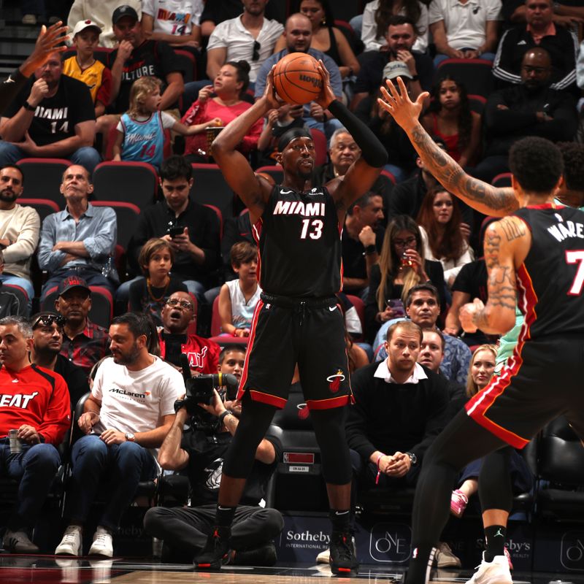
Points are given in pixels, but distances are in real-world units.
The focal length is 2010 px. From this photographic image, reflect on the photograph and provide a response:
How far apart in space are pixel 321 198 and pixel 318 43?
1163 cm

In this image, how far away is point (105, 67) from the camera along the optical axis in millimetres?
21828

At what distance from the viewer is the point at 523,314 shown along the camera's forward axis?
8.20 metres

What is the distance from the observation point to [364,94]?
69.4ft

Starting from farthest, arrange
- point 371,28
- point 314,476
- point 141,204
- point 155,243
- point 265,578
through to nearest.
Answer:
point 371,28 → point 141,204 → point 155,243 → point 314,476 → point 265,578

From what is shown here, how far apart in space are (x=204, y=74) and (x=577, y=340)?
15.8 meters

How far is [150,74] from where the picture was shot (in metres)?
21.8

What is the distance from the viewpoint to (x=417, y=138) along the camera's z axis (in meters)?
9.62

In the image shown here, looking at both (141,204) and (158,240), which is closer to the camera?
(158,240)

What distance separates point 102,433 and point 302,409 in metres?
1.64

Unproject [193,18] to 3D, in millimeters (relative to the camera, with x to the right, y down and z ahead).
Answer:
(-1169, -3256, 23906)

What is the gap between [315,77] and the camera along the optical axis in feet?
34.8

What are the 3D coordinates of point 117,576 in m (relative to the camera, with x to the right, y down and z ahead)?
(-0.83, 1.36, 9.58)

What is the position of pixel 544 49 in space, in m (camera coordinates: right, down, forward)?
(2.55, -2.45, 20.27)

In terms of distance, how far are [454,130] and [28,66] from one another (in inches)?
336

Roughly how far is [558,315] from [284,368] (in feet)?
8.15

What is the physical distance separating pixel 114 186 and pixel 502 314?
12.0 m

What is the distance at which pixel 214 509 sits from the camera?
1230 cm

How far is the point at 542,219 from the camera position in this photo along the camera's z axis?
26.4 feet

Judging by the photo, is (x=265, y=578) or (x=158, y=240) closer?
(x=265, y=578)

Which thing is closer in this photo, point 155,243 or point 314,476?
point 314,476

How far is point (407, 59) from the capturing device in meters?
20.6

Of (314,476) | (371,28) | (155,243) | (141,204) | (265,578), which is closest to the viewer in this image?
(265,578)
